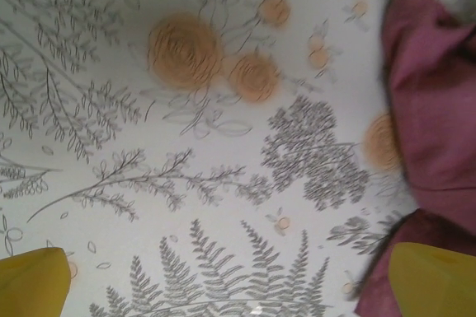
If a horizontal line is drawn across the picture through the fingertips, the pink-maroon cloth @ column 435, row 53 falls above it.
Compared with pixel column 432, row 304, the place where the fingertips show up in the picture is higher.
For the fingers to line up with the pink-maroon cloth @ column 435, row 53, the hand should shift 13 centimetres right.
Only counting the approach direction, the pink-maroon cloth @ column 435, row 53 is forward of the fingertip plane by 13 centimetres.
